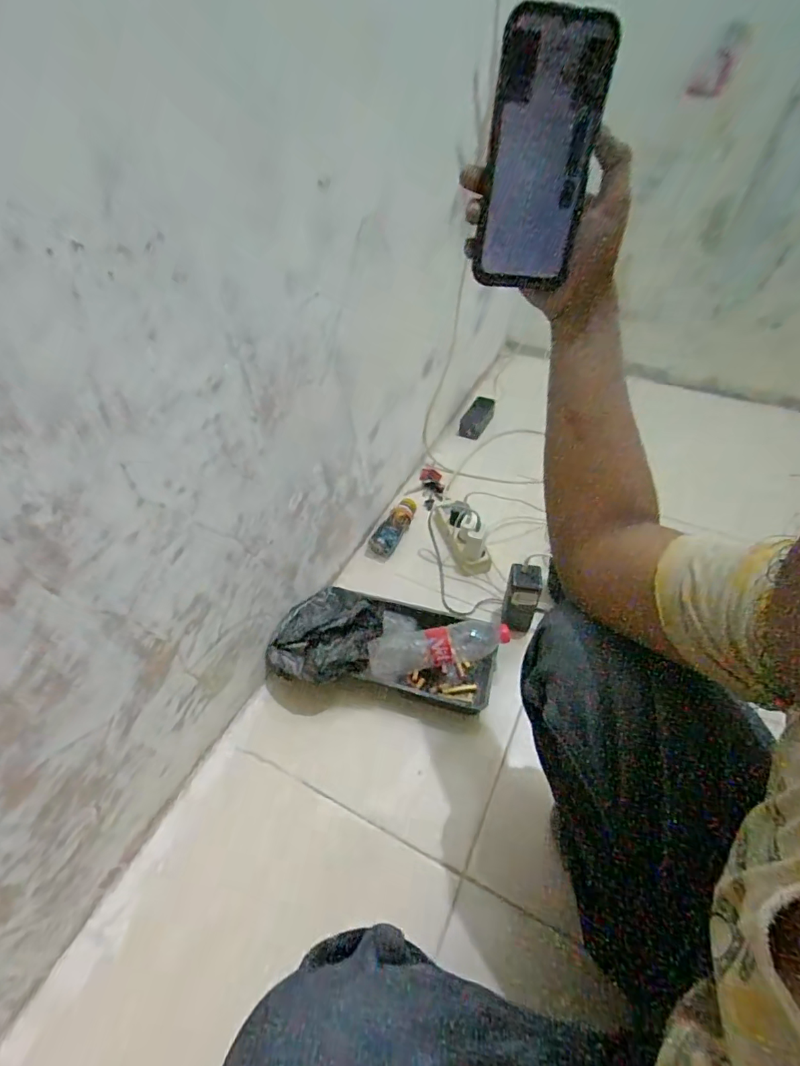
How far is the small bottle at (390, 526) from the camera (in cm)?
101.6
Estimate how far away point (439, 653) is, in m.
0.748
